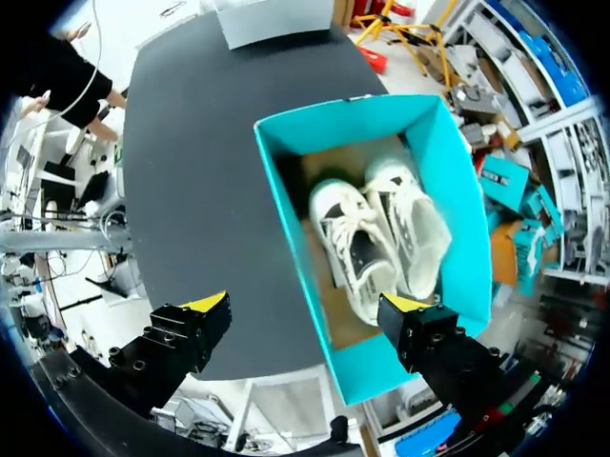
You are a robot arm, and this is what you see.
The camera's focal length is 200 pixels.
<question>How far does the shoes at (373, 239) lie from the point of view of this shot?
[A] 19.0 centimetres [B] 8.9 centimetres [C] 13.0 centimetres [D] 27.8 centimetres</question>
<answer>[D]</answer>
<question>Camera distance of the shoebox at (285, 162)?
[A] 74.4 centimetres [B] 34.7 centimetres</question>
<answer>[B]</answer>
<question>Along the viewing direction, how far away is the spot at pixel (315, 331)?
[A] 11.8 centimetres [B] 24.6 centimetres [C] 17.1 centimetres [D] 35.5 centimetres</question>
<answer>[D]</answer>
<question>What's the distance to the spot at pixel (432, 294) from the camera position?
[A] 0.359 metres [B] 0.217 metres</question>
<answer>[A]</answer>
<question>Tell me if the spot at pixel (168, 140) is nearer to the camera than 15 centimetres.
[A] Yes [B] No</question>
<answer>[B]</answer>
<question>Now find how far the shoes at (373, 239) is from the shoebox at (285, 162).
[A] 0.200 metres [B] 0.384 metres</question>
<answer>[A]</answer>
